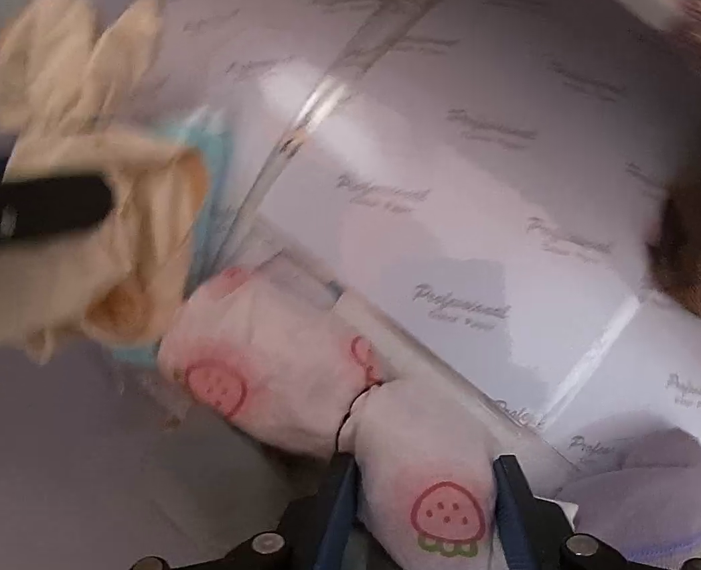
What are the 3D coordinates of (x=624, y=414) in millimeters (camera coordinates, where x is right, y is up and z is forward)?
(121, -55, 146)

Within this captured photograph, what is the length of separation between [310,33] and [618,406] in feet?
0.760

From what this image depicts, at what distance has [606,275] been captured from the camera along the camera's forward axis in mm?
150

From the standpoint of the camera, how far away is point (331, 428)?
138mm

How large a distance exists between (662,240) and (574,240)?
4.4 centimetres

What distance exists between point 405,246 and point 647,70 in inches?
5.96

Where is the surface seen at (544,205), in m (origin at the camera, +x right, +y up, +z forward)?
(0.079, 0.036, 0.156)

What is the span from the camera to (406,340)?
0.561 feet

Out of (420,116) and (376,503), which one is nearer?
(376,503)

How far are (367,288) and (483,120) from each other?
8.9 cm

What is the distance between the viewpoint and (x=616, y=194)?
0.486ft

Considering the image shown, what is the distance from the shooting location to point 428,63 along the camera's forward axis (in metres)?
0.168

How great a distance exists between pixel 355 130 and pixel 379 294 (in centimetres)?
7.4

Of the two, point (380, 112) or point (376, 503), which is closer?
point (376, 503)

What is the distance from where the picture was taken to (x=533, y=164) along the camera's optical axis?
0.157m

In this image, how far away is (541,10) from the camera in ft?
0.508

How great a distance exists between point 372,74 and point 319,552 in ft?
0.608

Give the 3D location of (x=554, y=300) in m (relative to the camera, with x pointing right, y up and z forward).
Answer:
(0.083, -0.005, 0.155)

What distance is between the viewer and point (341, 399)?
140 mm

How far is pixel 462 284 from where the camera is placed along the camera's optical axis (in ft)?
0.541
